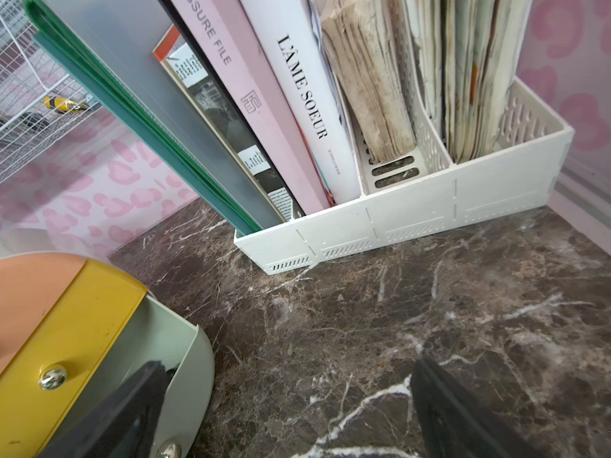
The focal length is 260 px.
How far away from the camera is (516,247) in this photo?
0.27m

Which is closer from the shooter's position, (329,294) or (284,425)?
(284,425)

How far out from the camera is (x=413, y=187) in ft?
0.83

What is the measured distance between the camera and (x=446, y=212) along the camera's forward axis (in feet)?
0.92

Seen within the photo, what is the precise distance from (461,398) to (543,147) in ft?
0.77

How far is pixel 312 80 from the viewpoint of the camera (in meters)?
0.24

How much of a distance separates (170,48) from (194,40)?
9.1cm

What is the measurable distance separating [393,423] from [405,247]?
0.549 feet

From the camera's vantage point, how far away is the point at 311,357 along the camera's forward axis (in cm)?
29.2

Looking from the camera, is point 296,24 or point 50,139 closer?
point 296,24

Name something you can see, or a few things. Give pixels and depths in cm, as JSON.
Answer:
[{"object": "file rack", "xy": [416, 221], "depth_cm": 29.3}]

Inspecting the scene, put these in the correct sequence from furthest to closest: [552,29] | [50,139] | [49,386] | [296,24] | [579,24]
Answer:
[50,139], [552,29], [579,24], [49,386], [296,24]

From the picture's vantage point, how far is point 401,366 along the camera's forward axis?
0.26m

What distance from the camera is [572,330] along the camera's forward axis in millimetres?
225

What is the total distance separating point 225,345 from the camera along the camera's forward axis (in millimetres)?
345

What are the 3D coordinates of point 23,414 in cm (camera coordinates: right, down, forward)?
(-28.8, 17.6, 23.6)

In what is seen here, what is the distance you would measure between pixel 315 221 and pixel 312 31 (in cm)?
16.2

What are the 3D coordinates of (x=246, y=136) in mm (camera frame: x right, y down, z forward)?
(-66, -94, 275)
